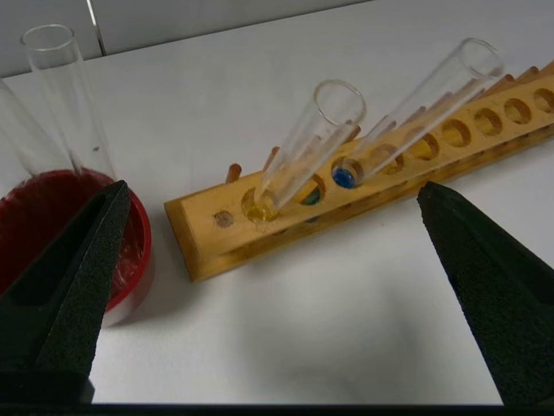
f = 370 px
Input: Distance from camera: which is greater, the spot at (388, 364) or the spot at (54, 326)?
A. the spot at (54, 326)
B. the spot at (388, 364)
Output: B. the spot at (388, 364)
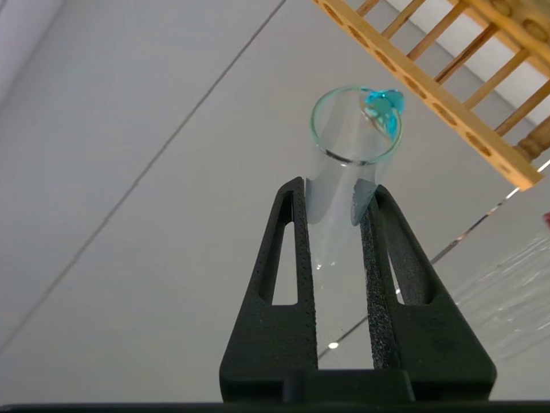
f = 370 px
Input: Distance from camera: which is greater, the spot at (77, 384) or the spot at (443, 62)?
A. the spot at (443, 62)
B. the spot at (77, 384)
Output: B. the spot at (77, 384)
